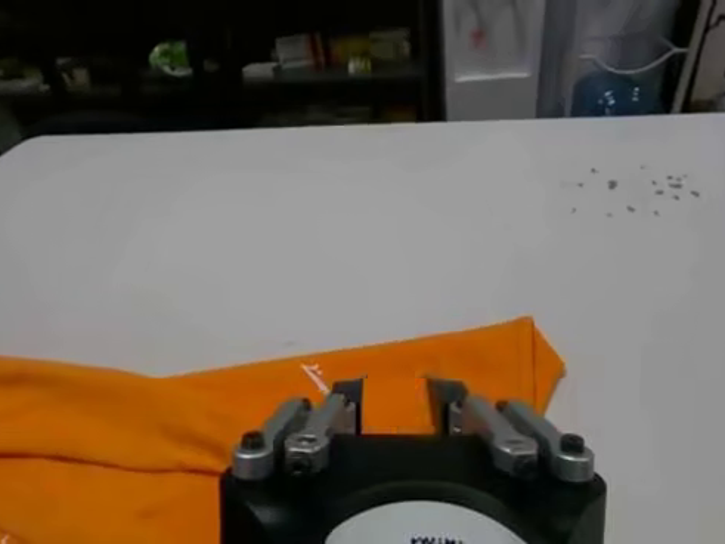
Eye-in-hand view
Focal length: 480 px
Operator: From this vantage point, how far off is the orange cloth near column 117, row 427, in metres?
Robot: roughly 0.333 metres
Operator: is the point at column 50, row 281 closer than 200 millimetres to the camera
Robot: no
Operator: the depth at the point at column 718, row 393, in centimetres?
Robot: roughly 29.0 centimetres
